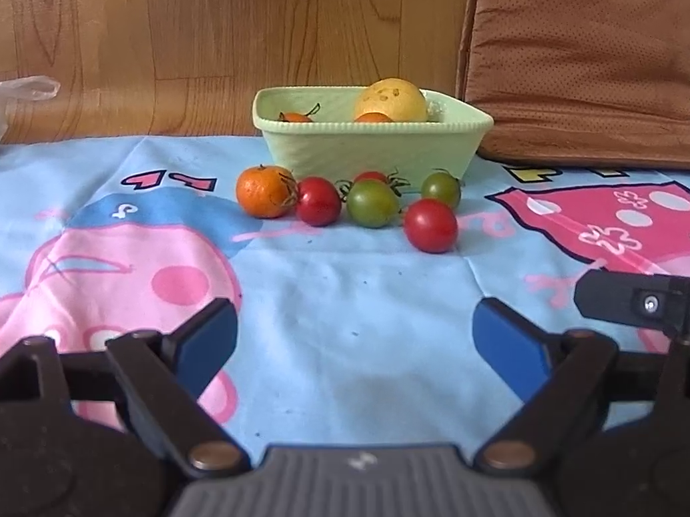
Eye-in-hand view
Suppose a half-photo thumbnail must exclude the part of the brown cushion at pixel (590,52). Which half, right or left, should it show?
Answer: Left
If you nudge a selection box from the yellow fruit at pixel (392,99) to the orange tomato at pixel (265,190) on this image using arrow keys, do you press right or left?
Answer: Left
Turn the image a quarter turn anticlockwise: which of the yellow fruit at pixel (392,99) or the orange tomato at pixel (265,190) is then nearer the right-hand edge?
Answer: The orange tomato
